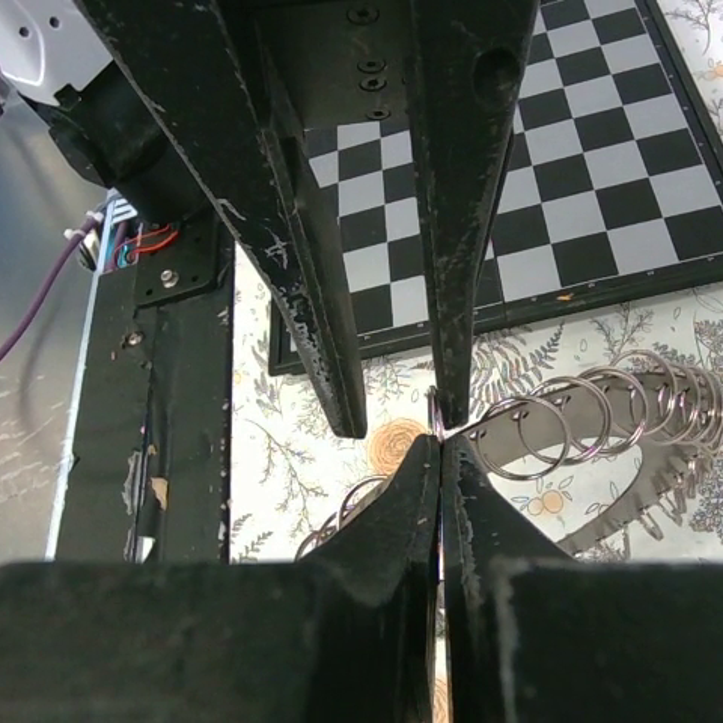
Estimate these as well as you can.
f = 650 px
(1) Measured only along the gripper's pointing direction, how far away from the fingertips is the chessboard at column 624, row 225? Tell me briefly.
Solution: Around 25.1 cm forward.
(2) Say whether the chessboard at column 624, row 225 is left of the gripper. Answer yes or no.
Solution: no
